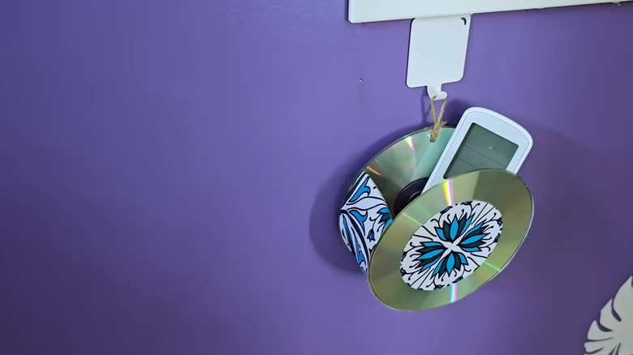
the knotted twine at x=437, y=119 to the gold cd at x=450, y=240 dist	8.2 centimetres
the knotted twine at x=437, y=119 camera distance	60.7 centimetres
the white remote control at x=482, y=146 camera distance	60.0 centimetres
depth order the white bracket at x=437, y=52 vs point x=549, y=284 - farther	Point x=549, y=284
